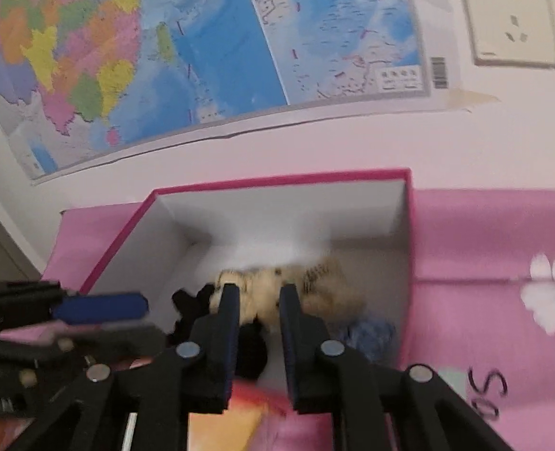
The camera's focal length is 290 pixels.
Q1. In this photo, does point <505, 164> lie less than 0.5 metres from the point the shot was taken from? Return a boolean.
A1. true

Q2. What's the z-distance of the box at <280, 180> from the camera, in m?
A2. 0.260 metres

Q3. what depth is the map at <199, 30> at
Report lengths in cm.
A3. 23.2 centimetres

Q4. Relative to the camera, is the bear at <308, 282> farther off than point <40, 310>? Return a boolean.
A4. true

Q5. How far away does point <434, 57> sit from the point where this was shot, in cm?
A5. 18.6 centimetres

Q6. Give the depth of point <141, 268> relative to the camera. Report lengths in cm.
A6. 31.3 centimetres

